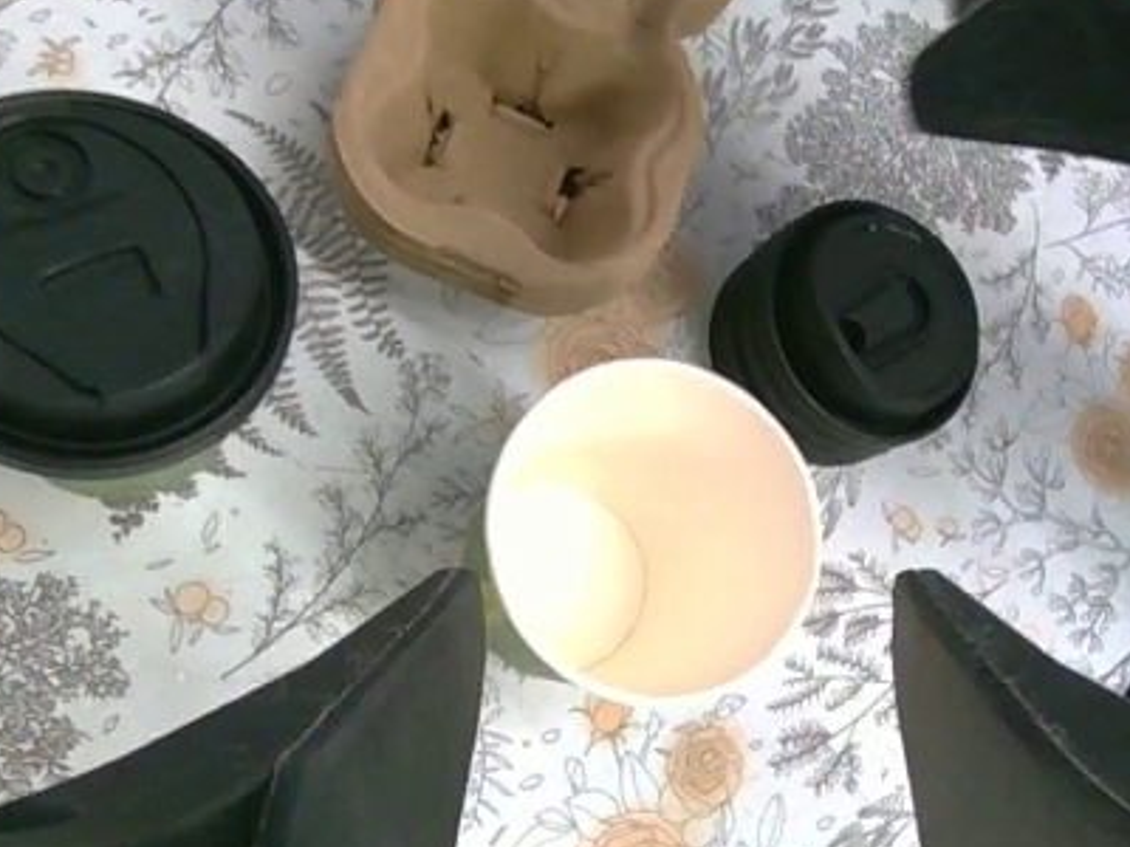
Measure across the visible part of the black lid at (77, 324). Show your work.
Real span ≈ 8.4 cm
Endpoints: (77, 94), (77, 475)
Span in the image = 475 − 94 = 381 px
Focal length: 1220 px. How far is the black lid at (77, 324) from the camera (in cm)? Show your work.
Distance = focal length × real span / span in the image = 1220 × 8.4 / 381 = 26.9 cm
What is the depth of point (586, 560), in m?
0.40
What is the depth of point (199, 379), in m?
0.26
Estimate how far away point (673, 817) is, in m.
0.40
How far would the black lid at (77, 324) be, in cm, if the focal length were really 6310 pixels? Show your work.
Distance = focal length × real span / span in the image = 6310 × 8.4 / 381 = 139.1 cm
